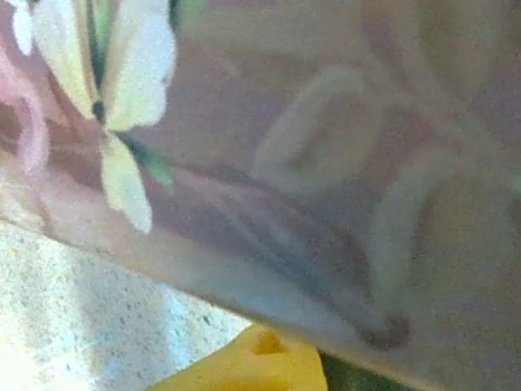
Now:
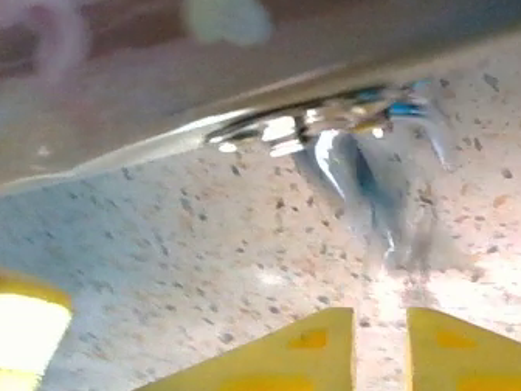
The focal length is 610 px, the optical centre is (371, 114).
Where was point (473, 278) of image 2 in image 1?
out of view
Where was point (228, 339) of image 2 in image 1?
out of view
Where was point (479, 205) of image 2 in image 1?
out of view
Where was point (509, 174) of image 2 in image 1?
out of view
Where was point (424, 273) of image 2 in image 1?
out of view
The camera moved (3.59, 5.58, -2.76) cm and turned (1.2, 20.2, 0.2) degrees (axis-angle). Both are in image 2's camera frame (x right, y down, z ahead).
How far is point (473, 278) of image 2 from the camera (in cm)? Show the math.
Match in image 1: out of view, so can't triangulate
Depth by eye ≈ 14.4 cm
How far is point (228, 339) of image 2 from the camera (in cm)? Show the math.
Match in image 1: out of view, so can't triangulate
Depth by eye ≈ 17.7 cm
